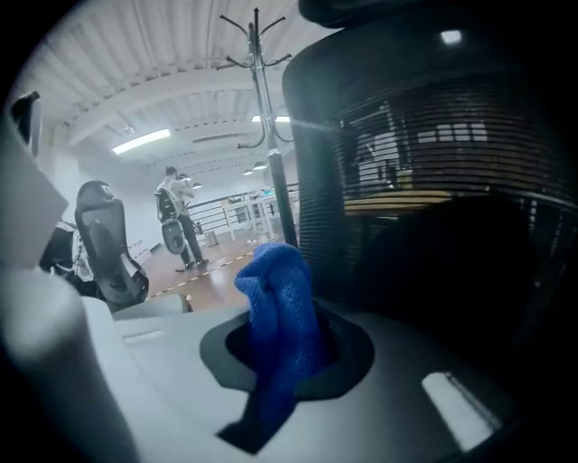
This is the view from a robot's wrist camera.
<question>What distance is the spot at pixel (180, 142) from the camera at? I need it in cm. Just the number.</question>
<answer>270.6</answer>
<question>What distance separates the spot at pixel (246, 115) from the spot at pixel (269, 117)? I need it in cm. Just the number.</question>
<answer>366.7</answer>
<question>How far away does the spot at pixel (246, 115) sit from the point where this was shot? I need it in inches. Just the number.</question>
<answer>110.5</answer>
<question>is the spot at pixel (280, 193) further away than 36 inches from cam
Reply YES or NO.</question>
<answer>NO</answer>
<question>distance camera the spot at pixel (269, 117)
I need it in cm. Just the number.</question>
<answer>39.6</answer>
